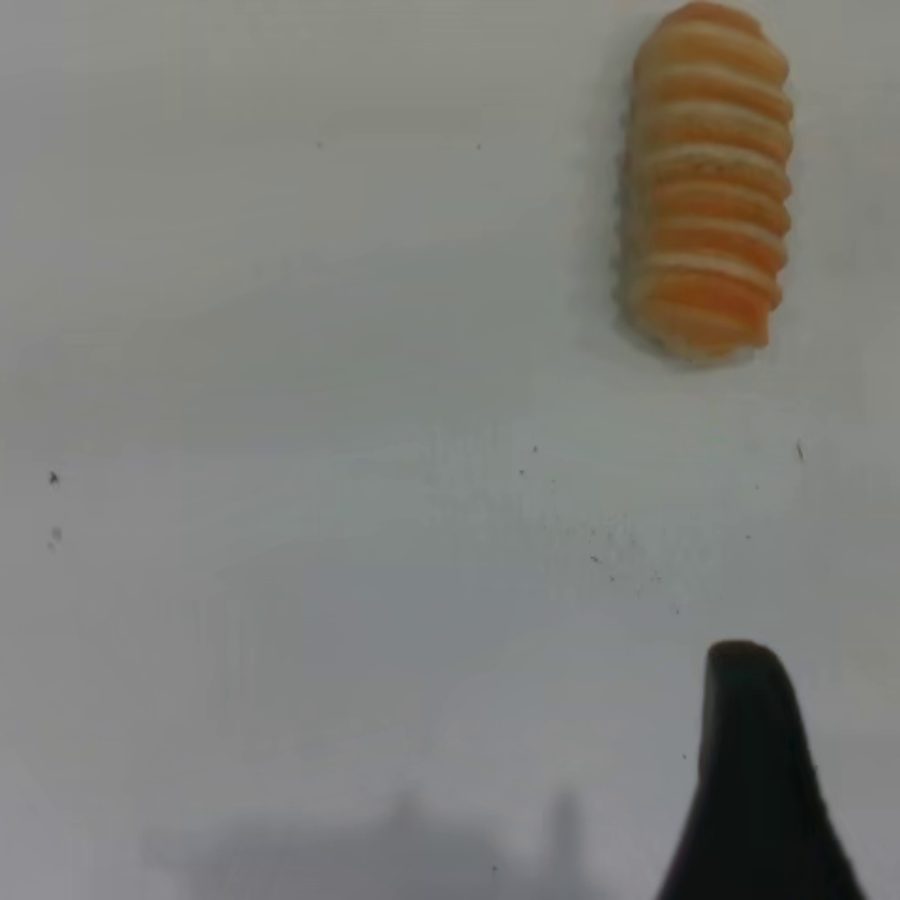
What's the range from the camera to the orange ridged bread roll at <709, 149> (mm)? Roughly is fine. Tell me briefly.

Maybe 432 mm.

